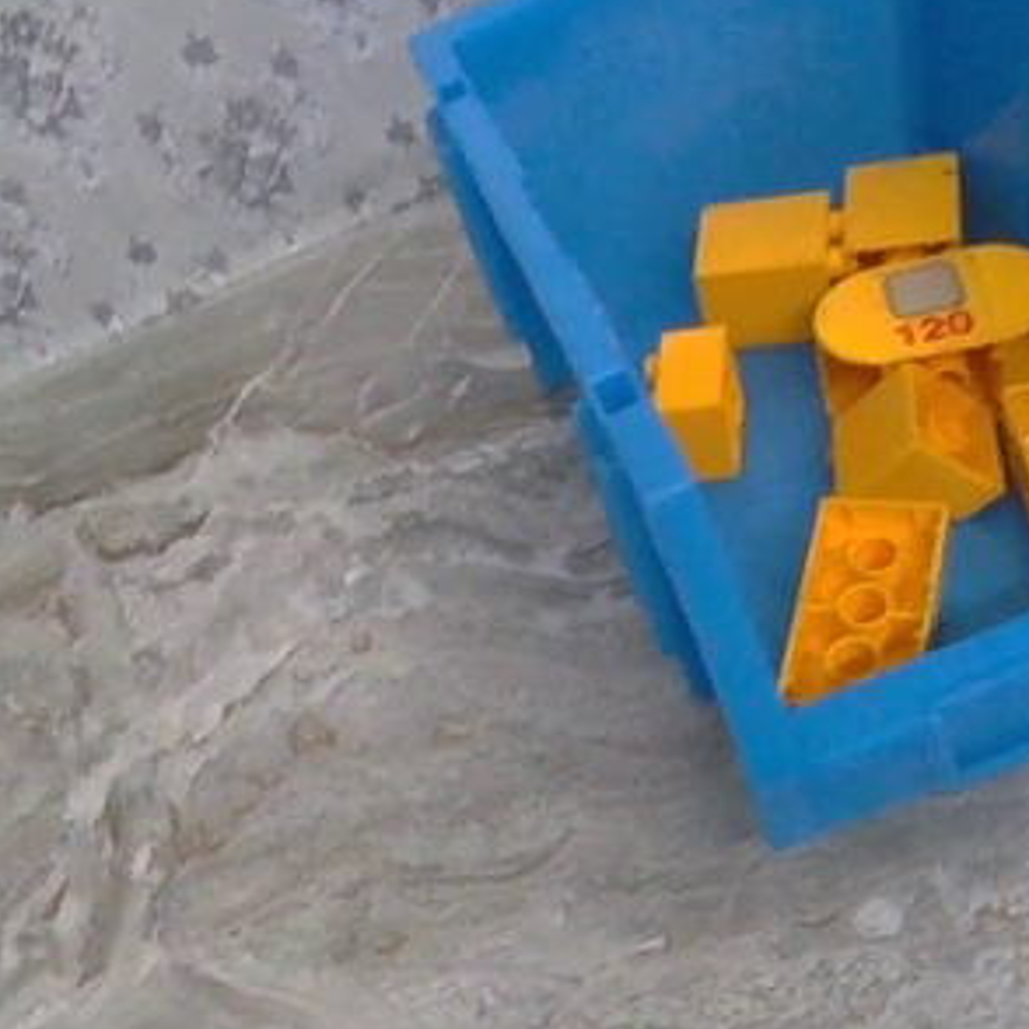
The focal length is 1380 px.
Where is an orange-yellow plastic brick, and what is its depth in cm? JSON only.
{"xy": [866, 600], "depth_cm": 34.5}
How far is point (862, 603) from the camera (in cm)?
34.5
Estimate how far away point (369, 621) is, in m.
0.425
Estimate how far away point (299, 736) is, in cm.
40.8
